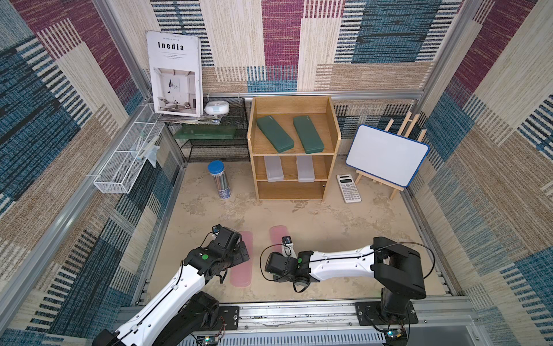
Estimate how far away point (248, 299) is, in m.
0.793
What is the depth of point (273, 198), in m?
1.035
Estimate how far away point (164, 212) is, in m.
1.079
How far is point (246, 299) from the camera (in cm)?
79.3
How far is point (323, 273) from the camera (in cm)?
55.8
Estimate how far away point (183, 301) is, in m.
0.495
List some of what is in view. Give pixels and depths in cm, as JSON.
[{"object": "white pencil case", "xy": [274, 169], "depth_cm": 93.3}, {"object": "wooden three-tier shelf", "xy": [289, 141], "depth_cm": 81.6}, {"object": "white calculator", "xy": [348, 189], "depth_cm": 107.6}]
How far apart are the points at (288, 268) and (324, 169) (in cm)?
46.7
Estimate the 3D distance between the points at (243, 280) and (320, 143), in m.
0.586
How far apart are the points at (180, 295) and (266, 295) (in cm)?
40.3
